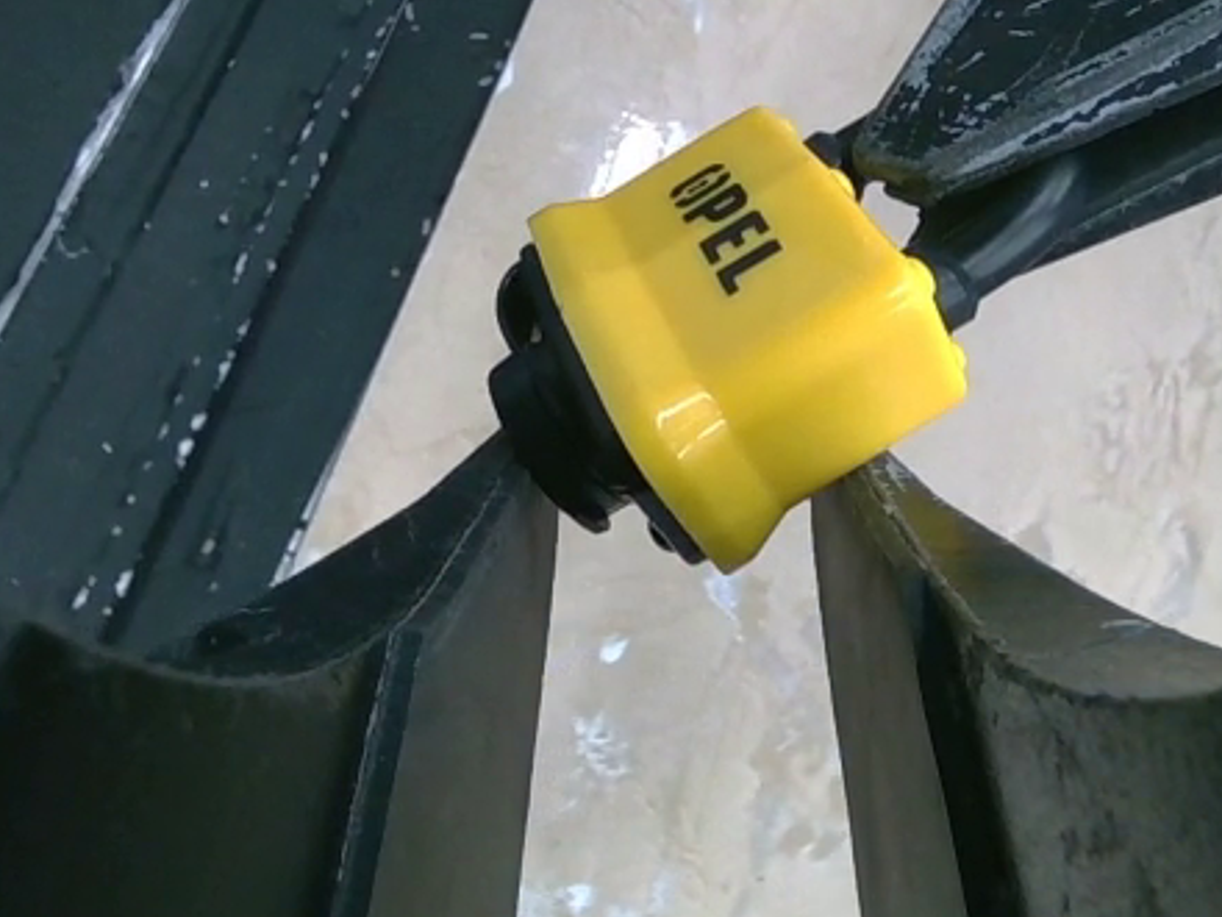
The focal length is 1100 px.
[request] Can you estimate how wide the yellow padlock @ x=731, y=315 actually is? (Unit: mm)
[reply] It measures about 33 mm.
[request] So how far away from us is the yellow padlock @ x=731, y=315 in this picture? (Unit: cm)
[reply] About 11.1 cm.
